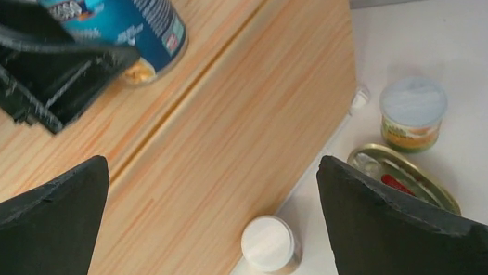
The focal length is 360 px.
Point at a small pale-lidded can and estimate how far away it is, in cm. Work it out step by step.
Pixel: (413, 103)
Endpoints: (414, 77), (414, 151)
Size in the image = 151 - 77 = 74 px
True size ≈ 10.1 cm
Depth = focal length · true size / size in the image = 360 · 10.1 / 74 = 49.1 cm
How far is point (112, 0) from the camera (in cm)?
24.9
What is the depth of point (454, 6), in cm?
59.0
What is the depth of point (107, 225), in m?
0.283
